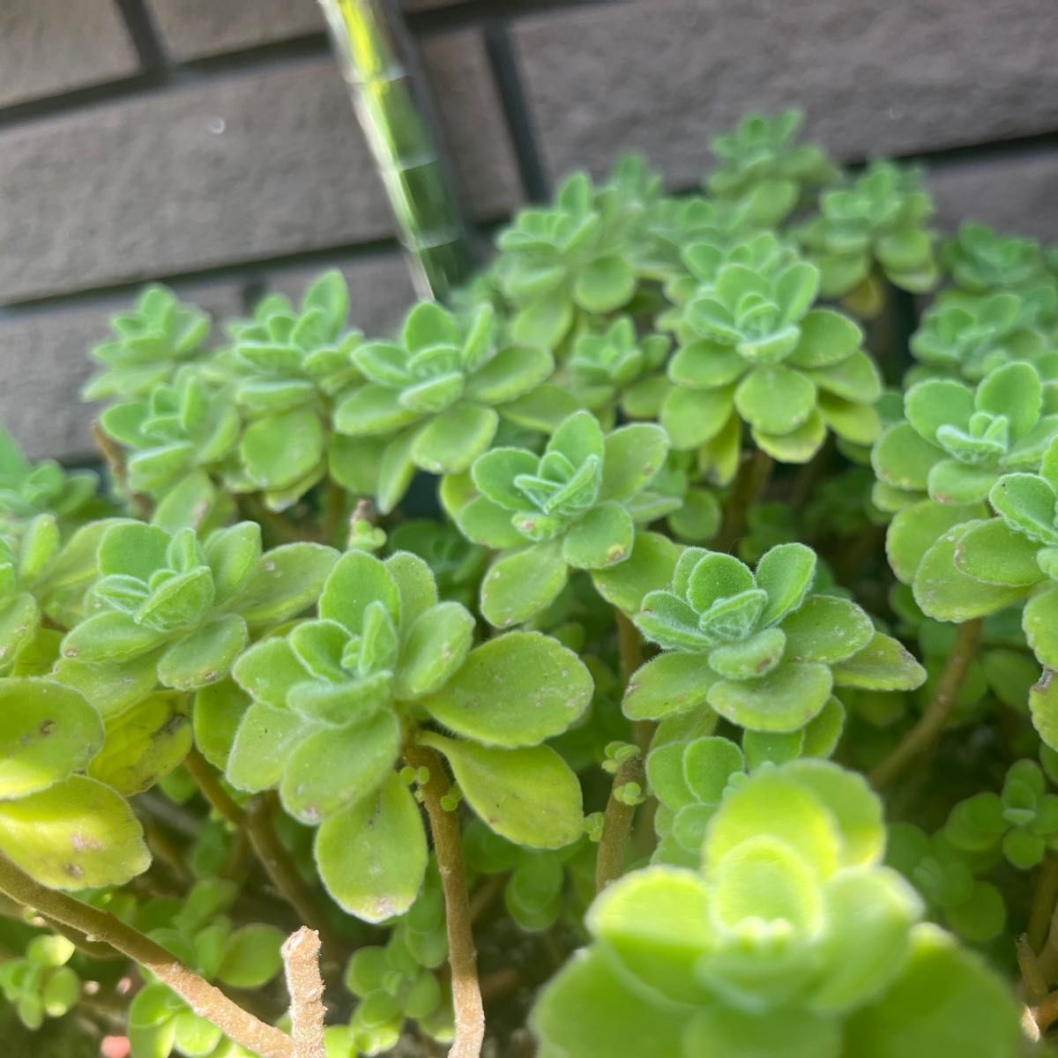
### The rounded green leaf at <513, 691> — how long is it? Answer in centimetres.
2.4 cm

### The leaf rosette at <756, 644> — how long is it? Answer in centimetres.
4.1 cm

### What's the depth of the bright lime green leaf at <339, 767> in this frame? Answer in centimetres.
20.5 cm

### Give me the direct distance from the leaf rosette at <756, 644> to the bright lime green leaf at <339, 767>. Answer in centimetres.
6.3 cm

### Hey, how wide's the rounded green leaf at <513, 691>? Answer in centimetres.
1.6 cm

